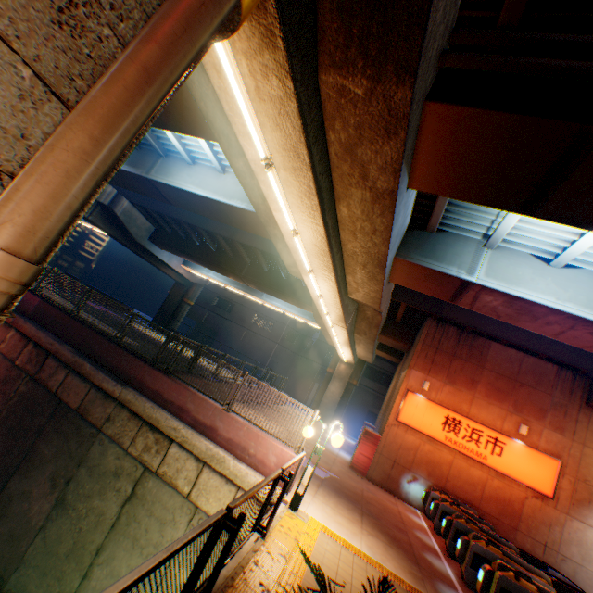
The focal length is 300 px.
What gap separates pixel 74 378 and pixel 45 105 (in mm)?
11645

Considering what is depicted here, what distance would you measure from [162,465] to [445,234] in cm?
1117

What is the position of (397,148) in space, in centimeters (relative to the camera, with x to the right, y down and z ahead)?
(166, -244, 490)

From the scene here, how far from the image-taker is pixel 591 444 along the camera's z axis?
1302 cm

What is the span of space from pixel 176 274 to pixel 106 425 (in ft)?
88.3

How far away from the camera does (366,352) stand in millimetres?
23516

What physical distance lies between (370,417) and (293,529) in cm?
3759

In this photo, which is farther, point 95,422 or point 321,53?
point 95,422

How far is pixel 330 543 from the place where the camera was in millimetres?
6422

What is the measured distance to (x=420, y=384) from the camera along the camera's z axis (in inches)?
601

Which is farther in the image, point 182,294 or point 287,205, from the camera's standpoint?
point 182,294

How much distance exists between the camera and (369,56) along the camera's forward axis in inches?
154

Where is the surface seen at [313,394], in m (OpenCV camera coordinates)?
(2.46, 14.03, 42.56)

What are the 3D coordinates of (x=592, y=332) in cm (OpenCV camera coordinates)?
(847, 102, 848)

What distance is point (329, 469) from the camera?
12.5 meters

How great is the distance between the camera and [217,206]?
12891 millimetres

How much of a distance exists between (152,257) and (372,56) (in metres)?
30.7

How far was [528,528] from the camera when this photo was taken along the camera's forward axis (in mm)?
12500

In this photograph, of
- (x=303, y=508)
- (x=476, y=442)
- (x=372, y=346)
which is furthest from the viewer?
(x=372, y=346)

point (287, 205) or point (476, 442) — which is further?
point (476, 442)

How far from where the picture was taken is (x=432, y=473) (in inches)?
545

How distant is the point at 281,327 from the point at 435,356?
30.1m

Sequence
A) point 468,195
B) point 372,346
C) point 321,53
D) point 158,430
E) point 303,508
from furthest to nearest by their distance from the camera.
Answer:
point 372,346 → point 158,430 → point 303,508 → point 468,195 → point 321,53
